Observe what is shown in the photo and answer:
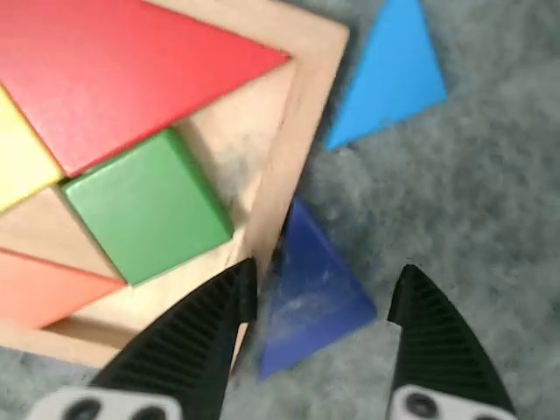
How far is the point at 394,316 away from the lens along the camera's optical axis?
10.3cm

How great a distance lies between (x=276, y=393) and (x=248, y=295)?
0.057 m

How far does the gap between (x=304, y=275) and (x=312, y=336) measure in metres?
0.024

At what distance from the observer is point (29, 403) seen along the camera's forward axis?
0.483ft

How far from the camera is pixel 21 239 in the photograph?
0.387ft

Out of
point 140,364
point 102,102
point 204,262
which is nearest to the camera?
point 140,364

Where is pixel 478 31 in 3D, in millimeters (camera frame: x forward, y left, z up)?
(108, -55, 47)

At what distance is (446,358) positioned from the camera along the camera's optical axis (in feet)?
0.279

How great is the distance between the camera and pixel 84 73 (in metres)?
0.101

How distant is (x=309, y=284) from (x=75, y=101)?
0.280 feet

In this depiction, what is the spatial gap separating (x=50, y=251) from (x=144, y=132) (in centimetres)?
4.9

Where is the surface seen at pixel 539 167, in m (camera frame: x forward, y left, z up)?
(0.119, -0.079, 0.011)

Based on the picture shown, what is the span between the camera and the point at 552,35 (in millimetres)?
108

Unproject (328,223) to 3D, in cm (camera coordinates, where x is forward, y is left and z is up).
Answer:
(12.5, -1.7, -0.6)

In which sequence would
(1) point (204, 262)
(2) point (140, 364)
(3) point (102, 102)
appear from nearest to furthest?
1. (2) point (140, 364)
2. (3) point (102, 102)
3. (1) point (204, 262)

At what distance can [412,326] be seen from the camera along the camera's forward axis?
0.094m

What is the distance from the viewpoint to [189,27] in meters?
0.098

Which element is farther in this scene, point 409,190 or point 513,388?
point 513,388

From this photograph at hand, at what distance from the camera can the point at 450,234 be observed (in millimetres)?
126

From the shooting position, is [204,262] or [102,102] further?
[204,262]

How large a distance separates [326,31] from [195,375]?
0.085 metres

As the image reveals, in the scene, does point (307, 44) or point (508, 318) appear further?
point (508, 318)

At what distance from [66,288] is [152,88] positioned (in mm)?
66
